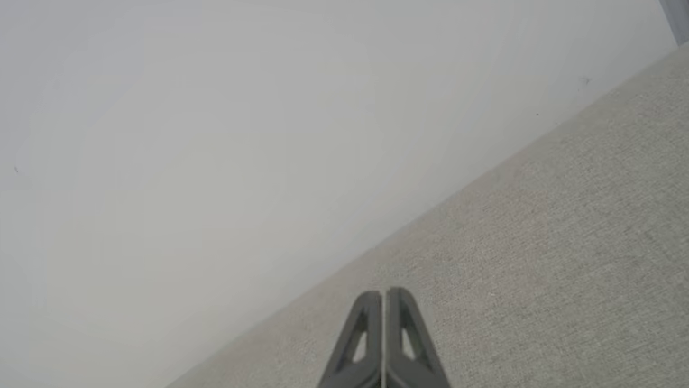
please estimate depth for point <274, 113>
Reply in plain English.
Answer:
55.6 cm or so.
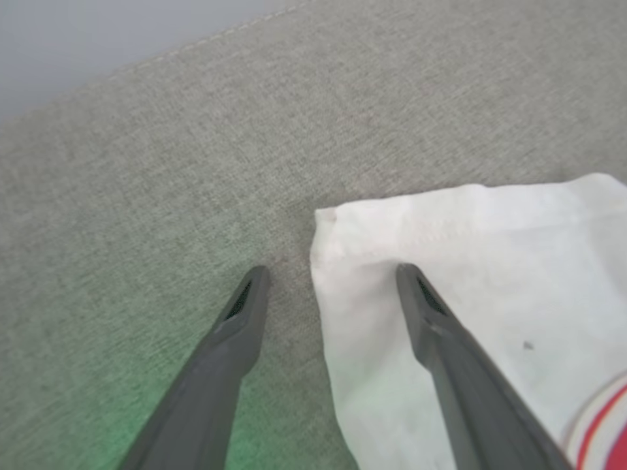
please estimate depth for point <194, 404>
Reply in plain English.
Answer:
6.4 cm or so.
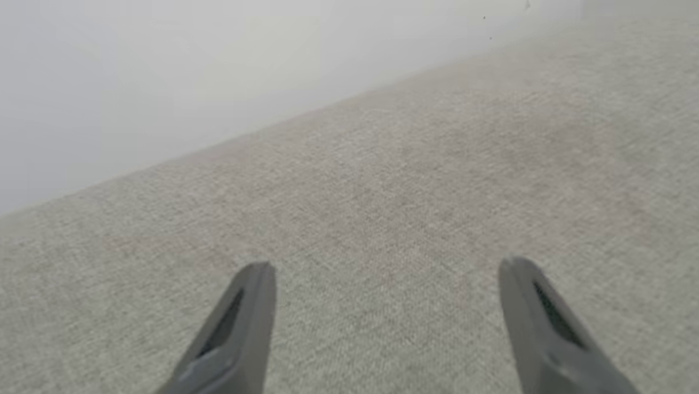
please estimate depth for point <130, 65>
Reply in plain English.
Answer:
36.9 cm or so.
